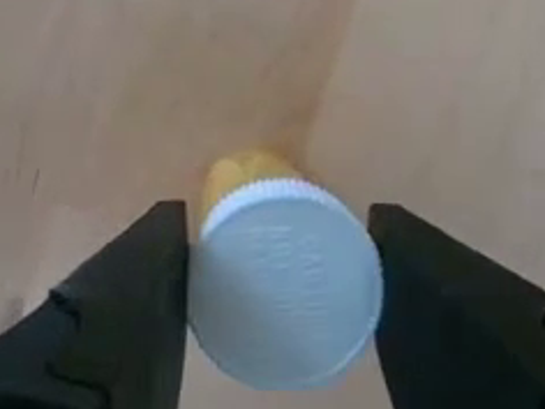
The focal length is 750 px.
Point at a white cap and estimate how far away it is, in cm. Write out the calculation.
Location: (287, 264)
Endpoints: (286, 179), (286, 389)
Span in the image = 389 - 179 = 210 px
Real span ≈ 2.6 cm
Depth = focal length * real span / span in the image = 750 * 2.6 / 210 = 9.3 cm
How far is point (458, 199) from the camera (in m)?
0.17
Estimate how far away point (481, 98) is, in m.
0.17
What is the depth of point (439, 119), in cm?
16.5
